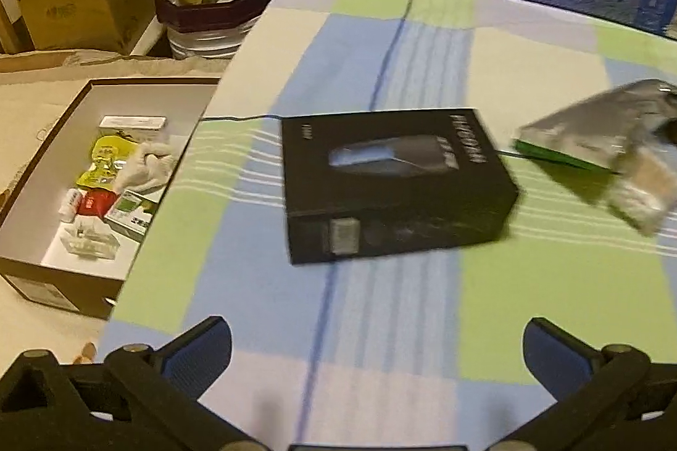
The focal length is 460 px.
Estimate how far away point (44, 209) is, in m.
0.527
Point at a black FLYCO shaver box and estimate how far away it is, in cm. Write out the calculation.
Pixel: (371, 182)
Edges: (285, 191), (507, 172)
Apparent size = sqrt((507 - 285)^2 + (191 - 172)^2) = 223 px
Physical size: about 12.1 cm
Distance from the camera = focal length * physical size / apparent size = 460 * 12.1 / 223 = 25.0 cm
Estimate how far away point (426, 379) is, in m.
0.214
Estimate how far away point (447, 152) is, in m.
0.256
